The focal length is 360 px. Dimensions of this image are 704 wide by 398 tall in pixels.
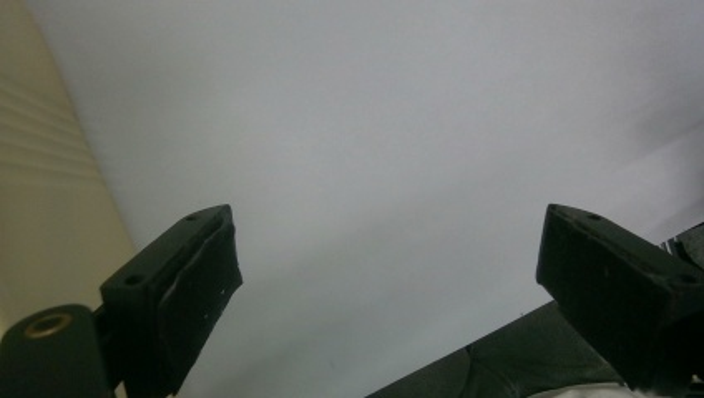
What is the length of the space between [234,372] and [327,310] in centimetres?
7.9

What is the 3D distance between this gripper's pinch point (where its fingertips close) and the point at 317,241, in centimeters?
16.4

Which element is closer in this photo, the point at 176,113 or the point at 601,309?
the point at 601,309

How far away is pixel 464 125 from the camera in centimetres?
30.0

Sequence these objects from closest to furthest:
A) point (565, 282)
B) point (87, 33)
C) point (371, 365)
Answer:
point (565, 282) → point (87, 33) → point (371, 365)

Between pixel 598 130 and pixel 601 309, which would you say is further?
pixel 598 130

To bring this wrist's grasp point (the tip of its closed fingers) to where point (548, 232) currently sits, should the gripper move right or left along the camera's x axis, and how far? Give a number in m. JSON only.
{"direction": "right", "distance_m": 0.040}

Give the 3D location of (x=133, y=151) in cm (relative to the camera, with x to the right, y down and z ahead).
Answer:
(-14.7, -3.2, 24.0)

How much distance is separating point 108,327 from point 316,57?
243 mm

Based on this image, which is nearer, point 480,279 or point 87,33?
point 87,33

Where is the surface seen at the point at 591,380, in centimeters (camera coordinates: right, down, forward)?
(28.7, 21.7, 42.7)

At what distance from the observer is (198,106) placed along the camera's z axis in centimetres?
25.0

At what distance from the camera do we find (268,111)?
261mm

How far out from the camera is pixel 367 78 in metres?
0.279

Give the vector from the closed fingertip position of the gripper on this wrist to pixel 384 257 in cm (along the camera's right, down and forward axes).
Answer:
(1.6, 3.9, 17.2)

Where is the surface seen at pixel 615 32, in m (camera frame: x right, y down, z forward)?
(0.246, -0.157, 0.335)

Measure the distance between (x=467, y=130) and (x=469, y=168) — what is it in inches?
1.25

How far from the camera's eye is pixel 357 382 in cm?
28.3

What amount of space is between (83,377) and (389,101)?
264mm

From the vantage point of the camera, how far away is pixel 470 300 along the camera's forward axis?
0.305m

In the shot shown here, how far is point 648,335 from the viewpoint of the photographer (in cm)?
6.5

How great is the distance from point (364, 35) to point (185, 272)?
25.3cm

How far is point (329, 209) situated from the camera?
0.898 feet

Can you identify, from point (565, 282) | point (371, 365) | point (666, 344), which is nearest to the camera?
point (666, 344)

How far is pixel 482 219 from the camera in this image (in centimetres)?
30.6

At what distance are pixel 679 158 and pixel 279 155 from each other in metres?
0.392

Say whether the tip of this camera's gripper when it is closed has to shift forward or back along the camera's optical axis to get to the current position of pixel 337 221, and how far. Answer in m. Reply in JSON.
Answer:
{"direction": "forward", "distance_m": 0.162}
